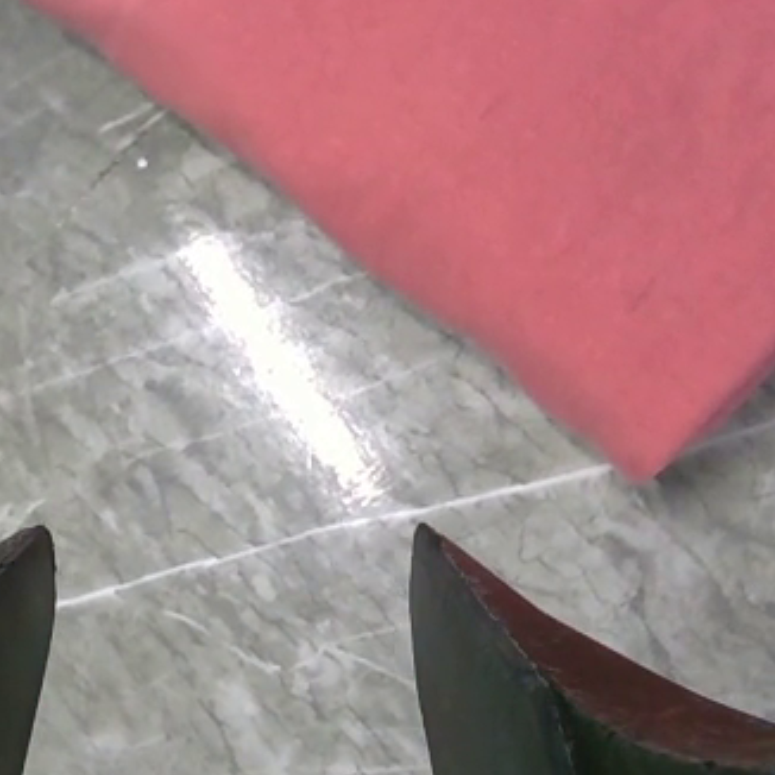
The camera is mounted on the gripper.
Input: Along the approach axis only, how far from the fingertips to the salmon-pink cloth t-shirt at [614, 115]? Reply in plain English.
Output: The approach depth from the fingertips to the salmon-pink cloth t-shirt at [614, 115] is about 13.4 centimeters.
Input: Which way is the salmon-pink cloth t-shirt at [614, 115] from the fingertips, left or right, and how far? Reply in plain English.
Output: In the left-right direction, the salmon-pink cloth t-shirt at [614, 115] is displaced from the claw by 9.4 centimeters right.
